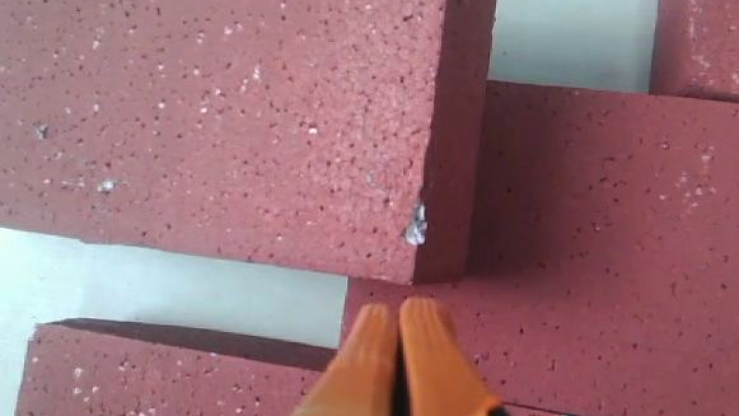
In this image, how far are the gripper's fingertips from the flat brick at (x=635, y=248)? No need to be exact.
Measured from the fingertips, the flat brick at (x=635, y=248) is 139 millimetres away.

